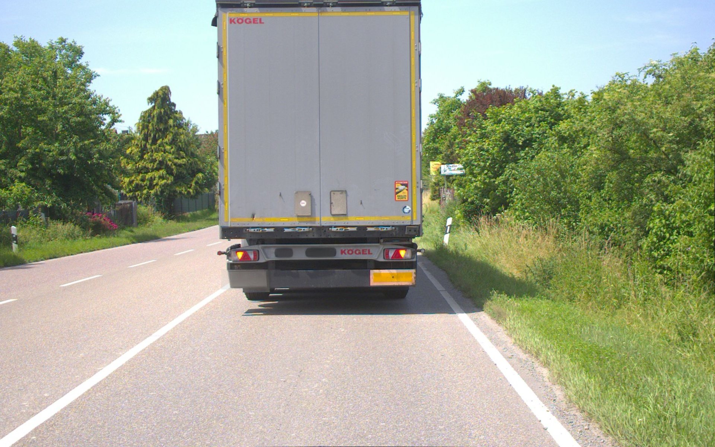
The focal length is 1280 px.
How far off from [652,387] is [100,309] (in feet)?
33.6

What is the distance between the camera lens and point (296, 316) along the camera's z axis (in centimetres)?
1594

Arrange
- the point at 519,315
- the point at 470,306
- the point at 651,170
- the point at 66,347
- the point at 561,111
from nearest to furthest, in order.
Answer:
the point at 66,347, the point at 519,315, the point at 470,306, the point at 651,170, the point at 561,111

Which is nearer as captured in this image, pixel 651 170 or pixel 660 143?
pixel 660 143

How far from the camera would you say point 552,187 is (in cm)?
2775

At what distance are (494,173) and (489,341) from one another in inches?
911

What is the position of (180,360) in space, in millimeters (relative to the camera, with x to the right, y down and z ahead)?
(-1613, 1300, 11820)

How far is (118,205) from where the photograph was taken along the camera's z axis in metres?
60.0

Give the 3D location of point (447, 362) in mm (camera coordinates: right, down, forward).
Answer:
(837, 1298, 11609)

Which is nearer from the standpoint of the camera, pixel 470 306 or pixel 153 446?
pixel 153 446

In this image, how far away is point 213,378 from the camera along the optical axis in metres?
10.9

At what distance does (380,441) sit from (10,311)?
1061 centimetres

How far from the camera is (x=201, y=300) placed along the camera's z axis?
18.8 meters

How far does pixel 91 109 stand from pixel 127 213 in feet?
37.4

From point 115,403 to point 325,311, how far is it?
7.64 metres

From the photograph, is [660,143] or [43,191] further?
[43,191]

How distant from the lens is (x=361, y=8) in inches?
610

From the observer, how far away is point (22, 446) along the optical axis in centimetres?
785

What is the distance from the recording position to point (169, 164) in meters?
70.6

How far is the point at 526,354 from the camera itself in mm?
12142

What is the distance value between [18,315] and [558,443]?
1054cm

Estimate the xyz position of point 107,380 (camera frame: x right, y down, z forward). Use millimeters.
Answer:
(-2060, 1336, 10634)

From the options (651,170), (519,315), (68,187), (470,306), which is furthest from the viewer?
(68,187)
